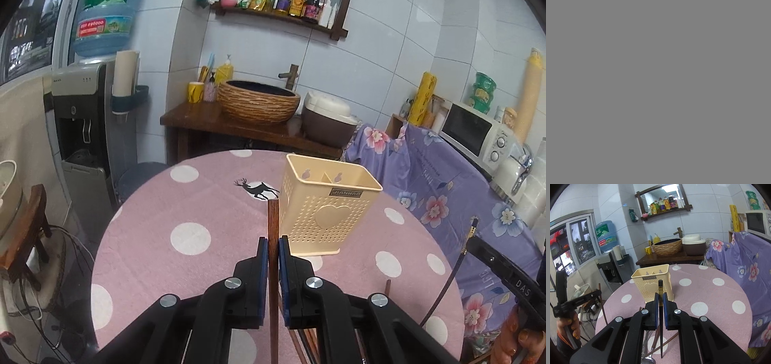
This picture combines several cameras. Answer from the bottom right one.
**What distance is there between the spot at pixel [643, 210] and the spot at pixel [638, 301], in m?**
1.295 m

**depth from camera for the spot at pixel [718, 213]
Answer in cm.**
73.8 cm

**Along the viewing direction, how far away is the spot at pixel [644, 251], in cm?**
123.1 cm

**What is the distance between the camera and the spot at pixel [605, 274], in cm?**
103.9 cm

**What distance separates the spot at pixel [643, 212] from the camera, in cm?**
105.7 cm

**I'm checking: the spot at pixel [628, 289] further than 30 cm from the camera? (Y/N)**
Y

